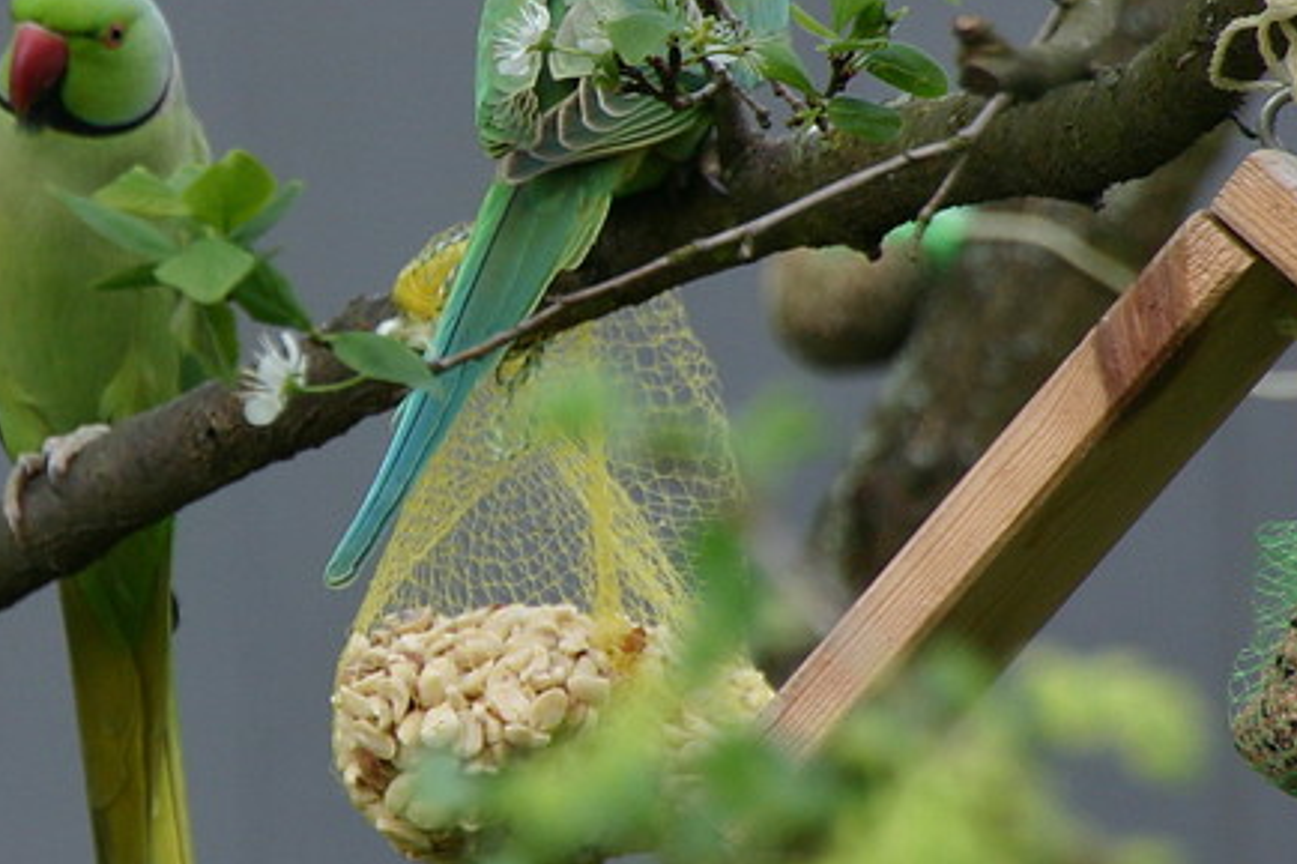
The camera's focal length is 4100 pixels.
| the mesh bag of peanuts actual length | 17 cm |
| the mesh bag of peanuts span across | 12 cm |
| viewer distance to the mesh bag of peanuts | 123 cm |
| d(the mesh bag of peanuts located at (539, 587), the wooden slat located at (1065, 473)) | 25 cm |
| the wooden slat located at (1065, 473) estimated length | 17 cm |
